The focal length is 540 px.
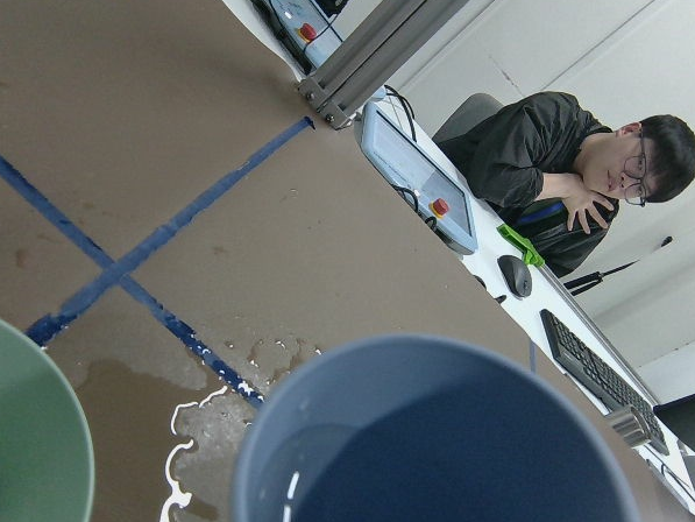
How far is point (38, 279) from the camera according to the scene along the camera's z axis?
26.1 centimetres

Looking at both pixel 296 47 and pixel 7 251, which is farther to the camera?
pixel 296 47

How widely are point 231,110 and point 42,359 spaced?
33.9 cm

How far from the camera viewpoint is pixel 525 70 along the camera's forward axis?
2.296 meters

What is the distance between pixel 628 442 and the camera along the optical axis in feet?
2.572

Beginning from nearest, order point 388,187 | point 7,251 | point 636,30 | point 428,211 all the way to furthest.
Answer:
point 7,251, point 388,187, point 428,211, point 636,30

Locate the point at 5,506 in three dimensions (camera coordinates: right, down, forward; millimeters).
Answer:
(-121, 87, 190)

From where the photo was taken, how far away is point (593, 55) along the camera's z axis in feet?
7.251

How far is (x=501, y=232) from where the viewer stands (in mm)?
1278

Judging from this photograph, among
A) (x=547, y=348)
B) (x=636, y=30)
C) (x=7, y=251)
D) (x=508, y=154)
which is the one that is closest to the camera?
(x=7, y=251)

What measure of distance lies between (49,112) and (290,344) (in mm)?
206

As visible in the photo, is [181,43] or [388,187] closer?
[181,43]

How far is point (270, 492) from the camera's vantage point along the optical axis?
17.4 cm

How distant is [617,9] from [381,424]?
2.433 meters

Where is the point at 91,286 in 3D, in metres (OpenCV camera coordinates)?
(-0.132, 0.013, 0.279)

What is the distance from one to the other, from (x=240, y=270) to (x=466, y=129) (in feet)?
4.208

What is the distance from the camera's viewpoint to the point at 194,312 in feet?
1.048

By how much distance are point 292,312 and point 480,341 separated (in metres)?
0.279

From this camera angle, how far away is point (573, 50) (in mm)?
2219

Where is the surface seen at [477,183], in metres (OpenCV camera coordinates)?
(0.312, -0.185, 1.284)

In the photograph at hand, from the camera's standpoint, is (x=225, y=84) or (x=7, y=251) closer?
(x=7, y=251)

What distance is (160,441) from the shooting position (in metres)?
0.258

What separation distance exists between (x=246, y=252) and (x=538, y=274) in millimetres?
1072
